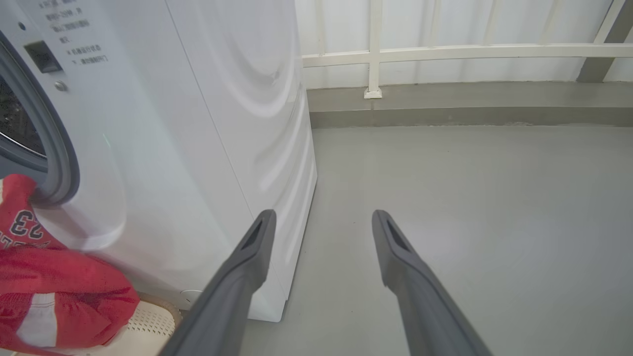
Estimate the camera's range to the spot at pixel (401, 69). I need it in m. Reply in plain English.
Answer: The depth of the spot at pixel (401, 69) is 1.152 meters.
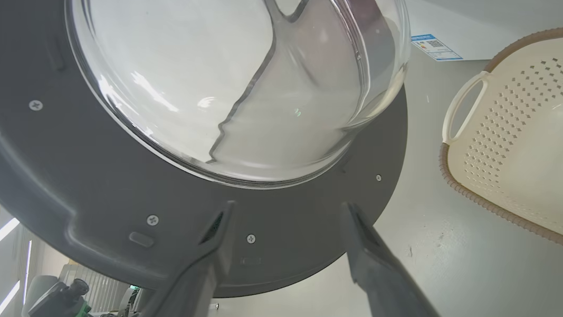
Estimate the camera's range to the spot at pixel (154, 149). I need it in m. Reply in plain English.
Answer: The depth of the spot at pixel (154, 149) is 0.190 meters.
